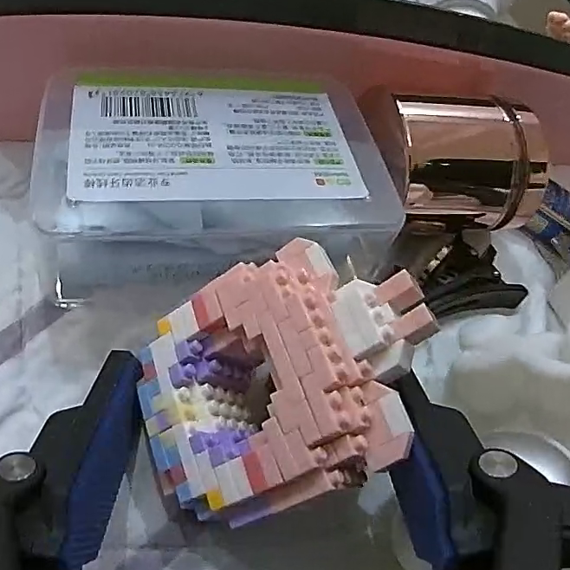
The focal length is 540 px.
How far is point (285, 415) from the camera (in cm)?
9.0
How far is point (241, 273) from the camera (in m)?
0.111
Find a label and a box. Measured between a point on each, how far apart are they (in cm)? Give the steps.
Label: at (193, 138), depth ≈ 12.9 cm
Box: at (159, 177), depth ≈ 12.0 cm
Gap in the image plane ≈ 1.2 cm
Depth gap = 12.9 - 12.0 = 0.9 cm
Total distance = sqrt(gap in the image plane^2 + depth gap^2) = sqrt(1.2^2 + 0.9^2) = 1.5 cm
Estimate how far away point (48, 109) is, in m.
0.126
